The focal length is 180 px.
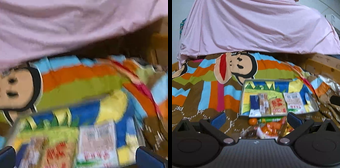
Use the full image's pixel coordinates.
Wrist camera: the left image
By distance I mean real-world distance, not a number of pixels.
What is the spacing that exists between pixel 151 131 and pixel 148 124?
0.069ft

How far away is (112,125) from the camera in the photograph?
1.455ft

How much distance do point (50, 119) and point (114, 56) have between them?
0.459 metres

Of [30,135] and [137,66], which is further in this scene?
[137,66]

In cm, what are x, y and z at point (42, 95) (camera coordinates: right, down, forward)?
(-14.3, 3.7, 62.8)

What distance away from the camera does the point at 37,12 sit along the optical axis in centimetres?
73.4

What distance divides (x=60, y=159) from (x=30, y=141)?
0.399ft

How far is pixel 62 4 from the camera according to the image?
0.690 metres

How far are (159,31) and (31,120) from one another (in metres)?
0.576

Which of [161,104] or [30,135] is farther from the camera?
[30,135]

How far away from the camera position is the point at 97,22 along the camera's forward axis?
0.696 meters

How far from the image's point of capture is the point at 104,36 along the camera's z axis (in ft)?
2.314

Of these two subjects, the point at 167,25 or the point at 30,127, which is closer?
the point at 30,127

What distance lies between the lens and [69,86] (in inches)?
24.50

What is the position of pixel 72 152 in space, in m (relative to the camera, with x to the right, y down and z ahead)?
(-0.026, 0.151, 0.391)

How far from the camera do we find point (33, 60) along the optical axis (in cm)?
76.2

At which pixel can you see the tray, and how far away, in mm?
[14, 133], 524 mm

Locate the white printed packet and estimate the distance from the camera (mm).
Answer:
(97, 143), 415 mm

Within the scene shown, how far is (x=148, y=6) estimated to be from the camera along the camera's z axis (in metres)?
0.632
